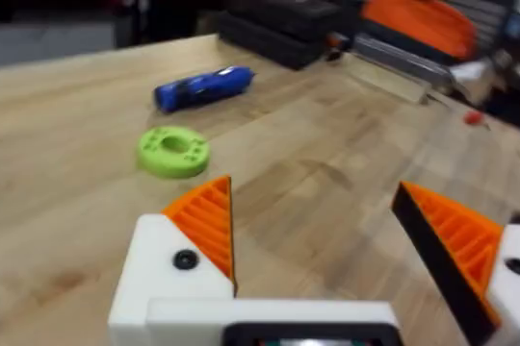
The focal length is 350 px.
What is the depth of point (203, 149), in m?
0.451
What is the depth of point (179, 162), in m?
0.420
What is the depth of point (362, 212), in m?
0.453
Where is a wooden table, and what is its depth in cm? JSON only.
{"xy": [32, 192], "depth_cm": 36.3}
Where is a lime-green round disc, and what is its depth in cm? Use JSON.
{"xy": [173, 152], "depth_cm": 46.5}
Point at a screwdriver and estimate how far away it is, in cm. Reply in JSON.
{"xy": [203, 87], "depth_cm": 56.0}
